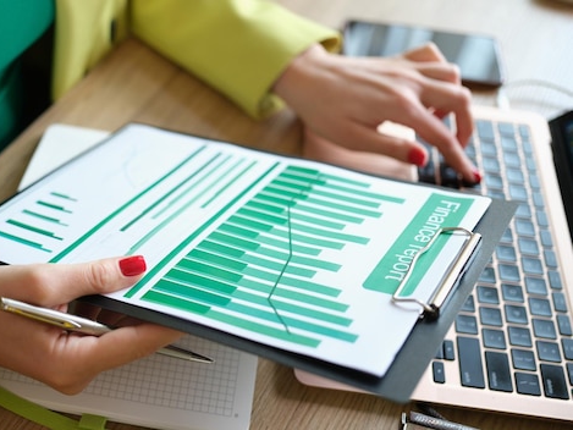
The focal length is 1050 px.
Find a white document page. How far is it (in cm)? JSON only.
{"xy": [241, 238], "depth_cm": 63.1}
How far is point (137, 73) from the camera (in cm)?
88.0
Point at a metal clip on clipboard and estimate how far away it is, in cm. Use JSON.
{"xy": [446, 280], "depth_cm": 58.3}
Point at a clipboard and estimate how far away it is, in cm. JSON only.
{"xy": [364, 381], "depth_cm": 54.0}
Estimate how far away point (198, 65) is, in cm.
87.1
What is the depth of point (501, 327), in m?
0.670
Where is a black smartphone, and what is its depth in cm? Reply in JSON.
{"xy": [448, 43], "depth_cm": 93.1}
